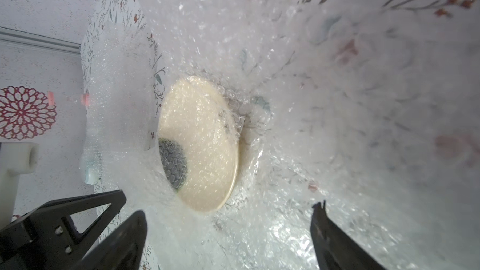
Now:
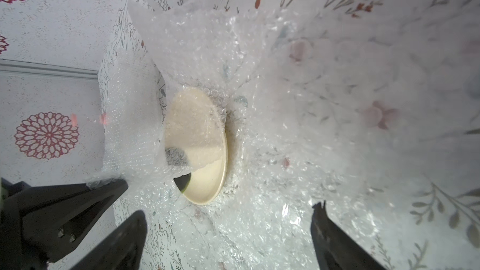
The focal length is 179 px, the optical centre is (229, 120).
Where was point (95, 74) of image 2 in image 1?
[77, 48]
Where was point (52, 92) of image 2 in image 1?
[25, 63]
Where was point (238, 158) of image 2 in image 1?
[250, 170]
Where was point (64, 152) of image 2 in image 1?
[39, 133]
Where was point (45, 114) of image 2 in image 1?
[15, 89]
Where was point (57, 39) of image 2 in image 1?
[30, 1]
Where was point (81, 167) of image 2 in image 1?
[59, 150]
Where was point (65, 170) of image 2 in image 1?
[40, 153]
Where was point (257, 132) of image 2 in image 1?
[278, 143]
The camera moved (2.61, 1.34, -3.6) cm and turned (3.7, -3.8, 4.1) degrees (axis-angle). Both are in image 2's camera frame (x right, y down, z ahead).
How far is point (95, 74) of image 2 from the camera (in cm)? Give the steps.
Match in image 1: (77, 48)
Lens distortion: small
Without the rotation = (77, 48) rotated by (-3.7, 3.8, -4.1) degrees = (95, 74)
Shift in x = 95 - 95 = 0 px, too small to triangulate
Depth ≈ 81.6 cm
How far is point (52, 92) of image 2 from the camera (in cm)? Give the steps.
Match in image 1: (25, 63)
Lens distortion: small
Without the rotation = (25, 63) rotated by (-3.7, 3.8, -4.1) degrees = (50, 92)
Shift in x = 50 - 52 = -2 px, too small to triangulate
Depth ≈ 71.9 cm
